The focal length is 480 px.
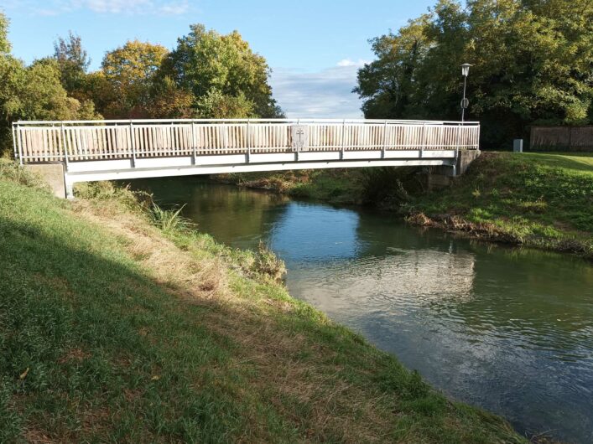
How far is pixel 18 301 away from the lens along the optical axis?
4.96 metres

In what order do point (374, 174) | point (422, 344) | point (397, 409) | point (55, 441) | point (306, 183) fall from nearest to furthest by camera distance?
point (55, 441), point (397, 409), point (422, 344), point (374, 174), point (306, 183)

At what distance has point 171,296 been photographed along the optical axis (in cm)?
747

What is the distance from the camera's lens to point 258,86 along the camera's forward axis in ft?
159

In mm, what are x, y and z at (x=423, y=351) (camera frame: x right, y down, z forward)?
(2346, 2407, 9021)

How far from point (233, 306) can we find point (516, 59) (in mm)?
27342

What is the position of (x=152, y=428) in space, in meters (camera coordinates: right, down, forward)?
(-1.18, 1.69, 3.89)

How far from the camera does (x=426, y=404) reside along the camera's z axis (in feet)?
19.8

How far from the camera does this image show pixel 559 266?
50.6 ft

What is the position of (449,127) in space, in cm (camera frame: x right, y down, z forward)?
(719, -443, 2285)

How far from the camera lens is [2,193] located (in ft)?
31.5

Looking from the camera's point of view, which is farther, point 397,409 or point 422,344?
point 422,344

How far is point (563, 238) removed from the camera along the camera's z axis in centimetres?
1742

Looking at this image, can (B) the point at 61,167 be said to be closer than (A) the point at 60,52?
Yes

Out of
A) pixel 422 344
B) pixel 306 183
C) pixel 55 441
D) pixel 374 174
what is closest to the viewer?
pixel 55 441

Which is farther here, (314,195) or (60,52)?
(60,52)

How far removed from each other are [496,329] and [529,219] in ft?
34.5

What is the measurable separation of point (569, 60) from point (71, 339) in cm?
3029

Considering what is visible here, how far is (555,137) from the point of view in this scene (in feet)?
93.2

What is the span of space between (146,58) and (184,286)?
50.3 meters

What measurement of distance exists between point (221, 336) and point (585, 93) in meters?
29.5

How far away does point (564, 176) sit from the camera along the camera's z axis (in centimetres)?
2046

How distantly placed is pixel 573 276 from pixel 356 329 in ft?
27.3
